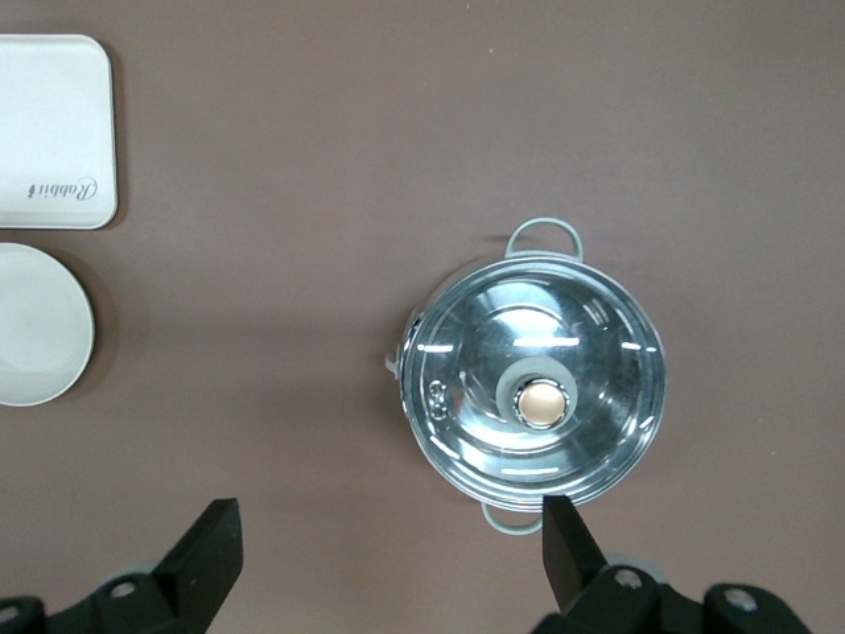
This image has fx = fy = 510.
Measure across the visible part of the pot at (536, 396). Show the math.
Real size ~ 24.7 cm
Opposite edges: (434, 465), (630, 296)
Size in pixels = sqrt((630 - 434)**2 + (465 - 296)**2) = 259 px
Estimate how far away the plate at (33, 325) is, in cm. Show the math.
Real size ~ 17.9 cm
Opposite edges: (48, 255), (48, 400)
Size in pixels = 400 - 255 = 145 px
Distance from the camera = focal length * real size / size in pixels = 510 * 17.9 / 145 = 63.0 cm
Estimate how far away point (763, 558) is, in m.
0.610
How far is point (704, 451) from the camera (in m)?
0.601
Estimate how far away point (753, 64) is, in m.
0.552
